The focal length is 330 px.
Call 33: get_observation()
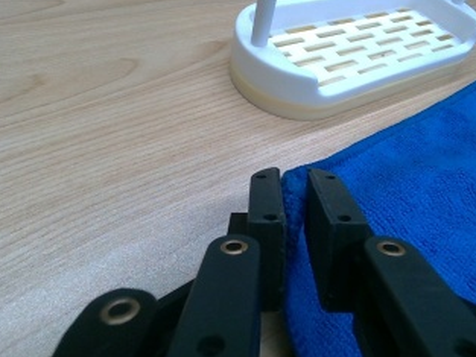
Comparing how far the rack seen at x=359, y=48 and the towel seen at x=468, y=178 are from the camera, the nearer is the towel.
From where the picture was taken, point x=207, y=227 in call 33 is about 119 millimetres away.
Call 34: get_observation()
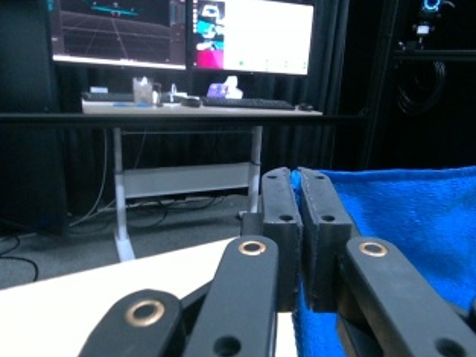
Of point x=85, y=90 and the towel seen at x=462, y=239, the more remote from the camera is point x=85, y=90.
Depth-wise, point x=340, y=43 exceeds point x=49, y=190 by 837 millimetres.
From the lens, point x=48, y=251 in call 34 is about 1630 millimetres away.
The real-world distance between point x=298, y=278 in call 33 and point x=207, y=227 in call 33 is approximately 41 millimetres.
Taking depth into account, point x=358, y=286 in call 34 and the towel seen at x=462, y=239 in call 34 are 144 millimetres apart.
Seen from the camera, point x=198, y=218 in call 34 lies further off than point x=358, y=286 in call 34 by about 1976 millimetres.
